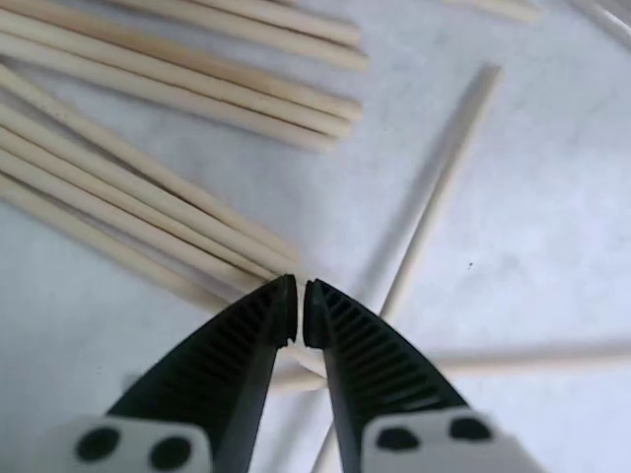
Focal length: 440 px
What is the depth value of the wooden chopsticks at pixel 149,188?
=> 13.2 cm.
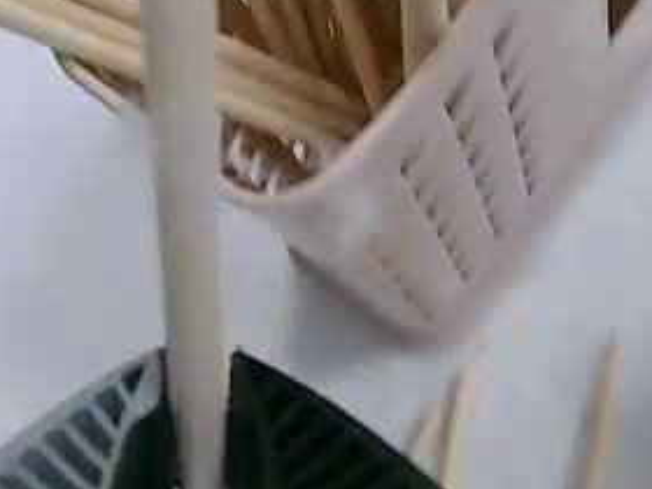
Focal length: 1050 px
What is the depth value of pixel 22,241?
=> 38.8 cm.
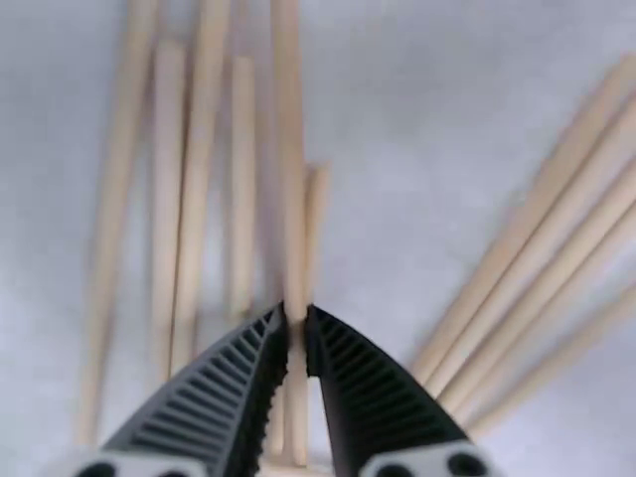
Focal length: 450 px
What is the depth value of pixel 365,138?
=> 10.5 cm.
